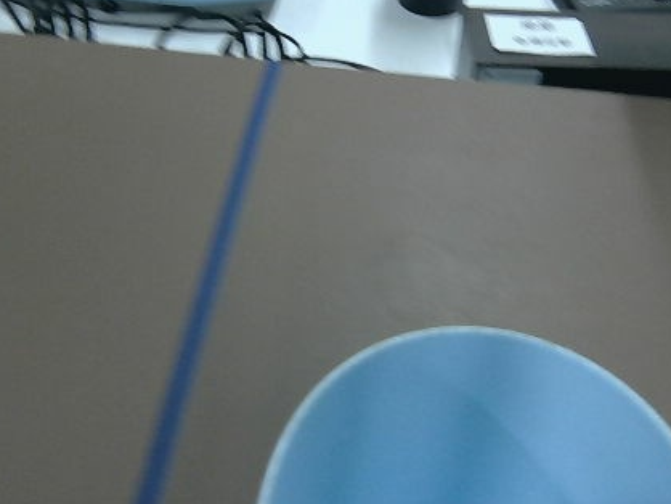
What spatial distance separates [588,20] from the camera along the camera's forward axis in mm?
576

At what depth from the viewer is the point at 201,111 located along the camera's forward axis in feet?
1.469

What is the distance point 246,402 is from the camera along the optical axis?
32.6 cm

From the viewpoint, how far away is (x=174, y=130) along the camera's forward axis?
0.436 m

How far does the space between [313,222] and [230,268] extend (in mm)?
51

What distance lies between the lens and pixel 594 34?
22.09 inches

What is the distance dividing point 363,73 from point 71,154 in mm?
183

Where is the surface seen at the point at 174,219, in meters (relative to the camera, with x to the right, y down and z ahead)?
(-0.083, -0.017, 0.392)

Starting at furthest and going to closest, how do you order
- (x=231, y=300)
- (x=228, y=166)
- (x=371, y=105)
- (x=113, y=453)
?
(x=371, y=105) > (x=228, y=166) > (x=231, y=300) > (x=113, y=453)

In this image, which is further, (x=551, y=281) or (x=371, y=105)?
(x=371, y=105)

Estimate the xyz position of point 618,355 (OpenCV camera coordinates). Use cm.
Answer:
(13.2, 4.9, 34.1)

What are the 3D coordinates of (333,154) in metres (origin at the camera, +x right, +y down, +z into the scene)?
(-0.001, -0.056, 0.425)

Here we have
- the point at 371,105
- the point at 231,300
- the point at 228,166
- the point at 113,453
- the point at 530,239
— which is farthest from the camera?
the point at 371,105

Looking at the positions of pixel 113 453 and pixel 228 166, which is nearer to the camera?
pixel 113 453

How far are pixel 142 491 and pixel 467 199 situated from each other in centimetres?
21.6

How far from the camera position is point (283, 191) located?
1.331 feet

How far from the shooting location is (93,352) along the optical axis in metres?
0.342

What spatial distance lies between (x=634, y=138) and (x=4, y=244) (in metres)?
0.357

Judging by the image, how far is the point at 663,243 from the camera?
0.384 meters

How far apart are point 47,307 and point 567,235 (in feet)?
0.853

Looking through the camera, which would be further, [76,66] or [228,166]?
[76,66]

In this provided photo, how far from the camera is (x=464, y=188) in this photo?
0.409m

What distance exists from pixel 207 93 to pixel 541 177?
208mm
